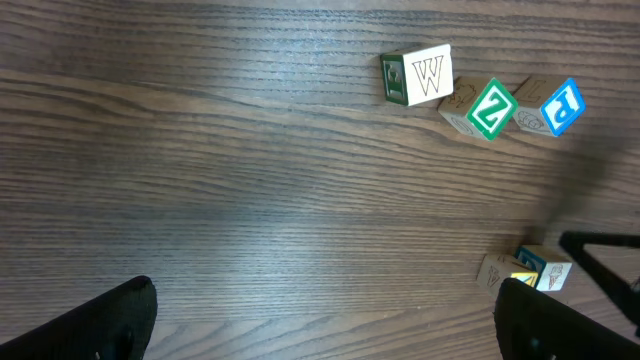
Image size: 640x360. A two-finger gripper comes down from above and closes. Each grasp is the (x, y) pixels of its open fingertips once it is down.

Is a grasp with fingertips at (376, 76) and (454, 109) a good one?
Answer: No

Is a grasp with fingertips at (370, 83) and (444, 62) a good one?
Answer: Yes

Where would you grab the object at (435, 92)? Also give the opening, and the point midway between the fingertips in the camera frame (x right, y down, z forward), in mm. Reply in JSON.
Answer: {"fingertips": [[399, 35], [418, 108]], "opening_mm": 47, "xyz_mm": [56, -68, 206]}

